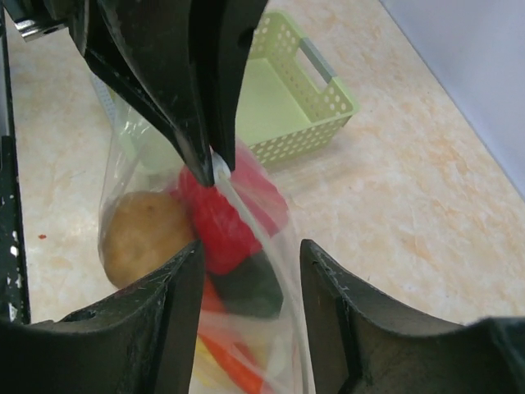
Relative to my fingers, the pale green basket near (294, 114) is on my right.
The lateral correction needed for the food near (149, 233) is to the left.
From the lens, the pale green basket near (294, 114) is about 21.2 in away.
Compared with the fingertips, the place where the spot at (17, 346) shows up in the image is lower.
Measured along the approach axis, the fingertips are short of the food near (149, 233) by 1.9 in.
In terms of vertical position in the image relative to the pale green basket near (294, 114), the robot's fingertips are further down.
